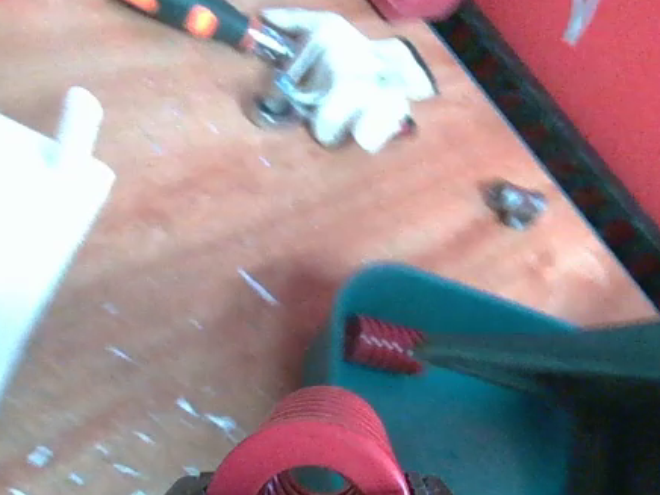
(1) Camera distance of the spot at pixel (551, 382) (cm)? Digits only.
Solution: 18.8
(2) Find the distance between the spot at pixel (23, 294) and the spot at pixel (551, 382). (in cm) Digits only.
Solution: 23.3
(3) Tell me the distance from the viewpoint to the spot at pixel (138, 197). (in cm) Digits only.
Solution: 35.3
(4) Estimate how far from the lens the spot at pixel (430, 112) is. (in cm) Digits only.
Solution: 56.7
